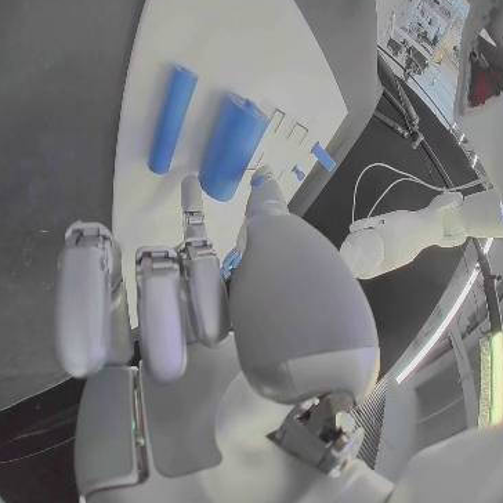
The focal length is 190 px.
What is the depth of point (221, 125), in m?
0.116
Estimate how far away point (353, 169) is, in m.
0.675
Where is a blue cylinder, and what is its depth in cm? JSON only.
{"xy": [183, 82], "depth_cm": 8.0}
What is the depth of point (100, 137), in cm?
8.3
